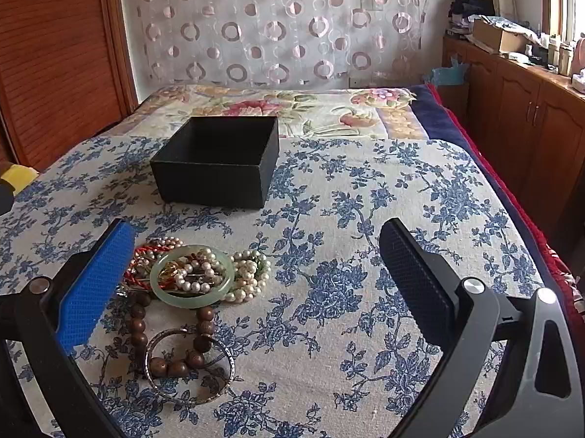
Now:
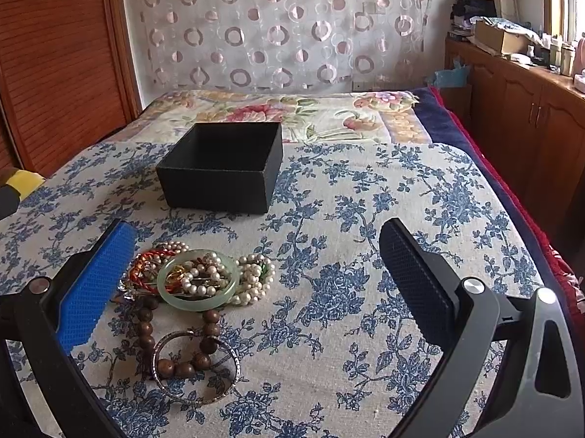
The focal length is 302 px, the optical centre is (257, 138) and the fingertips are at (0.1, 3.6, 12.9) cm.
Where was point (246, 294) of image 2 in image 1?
[240, 291]
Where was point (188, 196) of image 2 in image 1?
[183, 190]
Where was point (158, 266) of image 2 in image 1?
[151, 262]
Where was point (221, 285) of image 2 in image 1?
[215, 281]
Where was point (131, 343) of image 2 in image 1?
[123, 341]
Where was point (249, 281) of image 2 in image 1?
[245, 278]
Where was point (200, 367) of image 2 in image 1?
[193, 366]
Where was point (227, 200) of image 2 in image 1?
[223, 195]
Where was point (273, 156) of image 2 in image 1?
[269, 150]
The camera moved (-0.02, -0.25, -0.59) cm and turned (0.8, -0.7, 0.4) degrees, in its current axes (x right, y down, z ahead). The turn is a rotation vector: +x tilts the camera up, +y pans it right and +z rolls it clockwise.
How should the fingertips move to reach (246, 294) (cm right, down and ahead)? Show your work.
In image 1: (240, 291)
Lens distortion: too large to triangulate
Depth: about 21.8 cm
Right of the camera: about -0.9 cm
Down from the camera: about 12.5 cm
Offset = (right, down, depth) - fingertips = (-0.9, 12.5, 21.8) - (0.1, 3.6, 12.9) = (-1.0, 8.9, 8.9) cm
Is that point where the fingertips would close? no
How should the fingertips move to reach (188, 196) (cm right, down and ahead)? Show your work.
In image 1: (183, 190)
Lens distortion: small
With the camera's turn undone = (183, 190) rotated by (-0.8, 0.7, -0.4) degrees = (187, 195)
Parallax in x = 187 - 188 = -1 px, too small to triangulate
Depth: about 33.6 cm
Right of the camera: about -7.9 cm
Down from the camera: about 6.6 cm
Offset = (right, down, depth) - fingertips = (-7.9, 6.6, 33.6) - (0.1, 3.6, 12.9) = (-8.0, 3.0, 20.7) cm
Is that point where the fingertips would close? no
